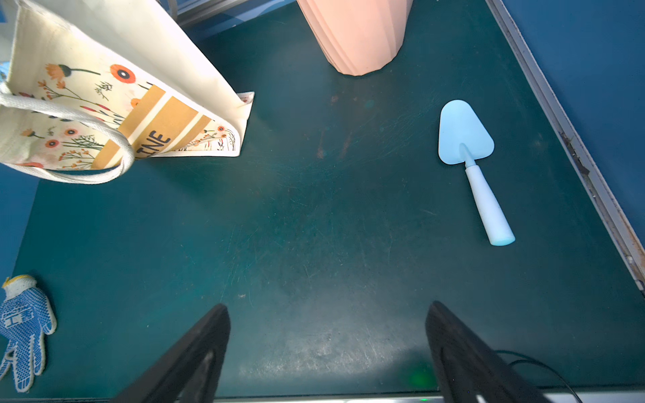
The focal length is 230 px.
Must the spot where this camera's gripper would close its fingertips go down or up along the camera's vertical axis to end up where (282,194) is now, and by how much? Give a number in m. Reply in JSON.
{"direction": "up", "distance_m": 0.044}

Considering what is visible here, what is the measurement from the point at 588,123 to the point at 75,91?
0.68 m

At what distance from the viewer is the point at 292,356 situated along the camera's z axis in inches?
12.90

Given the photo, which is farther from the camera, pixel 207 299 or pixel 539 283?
pixel 207 299

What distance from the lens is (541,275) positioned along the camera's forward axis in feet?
0.92

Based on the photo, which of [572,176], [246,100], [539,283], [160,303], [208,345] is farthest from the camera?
[246,100]

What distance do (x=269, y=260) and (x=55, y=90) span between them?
1.108 ft

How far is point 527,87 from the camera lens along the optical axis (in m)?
0.35

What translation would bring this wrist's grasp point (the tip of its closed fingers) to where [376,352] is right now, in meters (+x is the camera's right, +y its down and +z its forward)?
(0.071, 0.152, 0.208)

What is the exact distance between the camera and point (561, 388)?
0.25m

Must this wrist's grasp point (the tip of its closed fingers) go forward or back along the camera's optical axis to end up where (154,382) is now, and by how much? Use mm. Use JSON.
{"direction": "back", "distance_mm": 35}

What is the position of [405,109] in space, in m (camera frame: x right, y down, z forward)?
(0.143, -0.130, 0.389)

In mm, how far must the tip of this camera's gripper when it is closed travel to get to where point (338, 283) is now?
258

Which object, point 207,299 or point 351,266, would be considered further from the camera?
point 207,299

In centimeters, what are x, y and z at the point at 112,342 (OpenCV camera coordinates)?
(-38.2, 25.8, 41.0)

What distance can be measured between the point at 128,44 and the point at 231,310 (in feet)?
1.29

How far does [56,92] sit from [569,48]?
26.98 inches

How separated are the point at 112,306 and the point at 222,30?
0.63m

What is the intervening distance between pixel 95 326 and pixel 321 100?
593 mm

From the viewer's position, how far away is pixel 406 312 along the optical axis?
0.31 metres

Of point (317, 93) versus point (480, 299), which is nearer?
point (480, 299)

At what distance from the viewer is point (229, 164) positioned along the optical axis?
1.487ft

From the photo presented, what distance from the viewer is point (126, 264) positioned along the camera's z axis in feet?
1.48

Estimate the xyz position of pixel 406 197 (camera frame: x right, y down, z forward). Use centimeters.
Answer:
(13.0, 0.9, 34.8)

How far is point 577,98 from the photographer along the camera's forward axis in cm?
31.9

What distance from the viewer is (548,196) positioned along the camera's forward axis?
30.0cm

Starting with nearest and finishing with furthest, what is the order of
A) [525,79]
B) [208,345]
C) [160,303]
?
[208,345]
[525,79]
[160,303]
